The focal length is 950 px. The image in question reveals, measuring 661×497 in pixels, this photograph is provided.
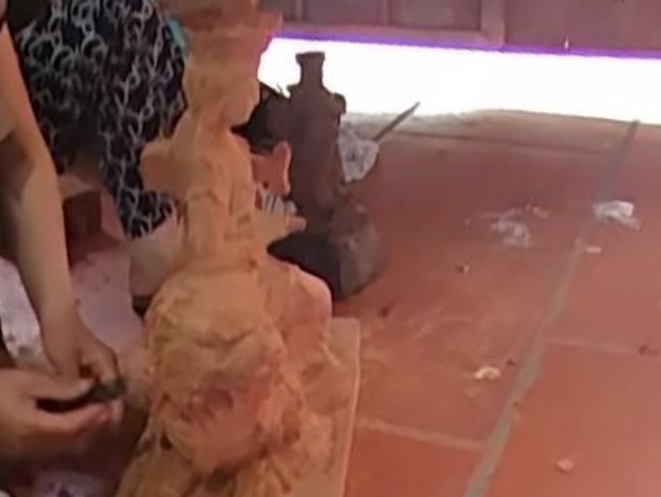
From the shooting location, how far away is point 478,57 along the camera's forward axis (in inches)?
76.91

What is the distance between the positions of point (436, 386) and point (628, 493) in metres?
0.33

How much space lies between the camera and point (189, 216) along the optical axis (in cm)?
89.9

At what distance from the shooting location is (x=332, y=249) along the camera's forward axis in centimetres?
140.3

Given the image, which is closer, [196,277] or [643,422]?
[196,277]

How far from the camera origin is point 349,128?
218.0cm

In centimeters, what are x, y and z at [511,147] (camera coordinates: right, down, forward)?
(40.0, -22.2, 208.1)

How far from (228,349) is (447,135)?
49.58 inches

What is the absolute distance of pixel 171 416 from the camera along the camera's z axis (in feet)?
3.07

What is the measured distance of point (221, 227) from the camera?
0.89m

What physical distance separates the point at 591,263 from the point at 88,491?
88.5cm

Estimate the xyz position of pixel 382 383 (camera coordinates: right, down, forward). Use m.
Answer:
(0.069, 0.179, 1.261)

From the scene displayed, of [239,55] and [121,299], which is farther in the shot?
[121,299]

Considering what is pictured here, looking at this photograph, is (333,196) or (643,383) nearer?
(643,383)

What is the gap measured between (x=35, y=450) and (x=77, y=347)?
0.11 m

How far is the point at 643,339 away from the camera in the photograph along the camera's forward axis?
1.29 meters

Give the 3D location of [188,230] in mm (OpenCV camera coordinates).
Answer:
(-135, -17, 916)

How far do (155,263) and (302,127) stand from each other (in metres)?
0.30

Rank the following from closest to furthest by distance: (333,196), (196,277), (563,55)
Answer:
(196,277) < (333,196) < (563,55)

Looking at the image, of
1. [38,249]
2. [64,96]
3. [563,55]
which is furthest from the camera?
[563,55]

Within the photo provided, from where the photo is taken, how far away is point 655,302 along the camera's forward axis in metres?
1.37

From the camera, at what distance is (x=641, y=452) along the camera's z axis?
3.390 feet
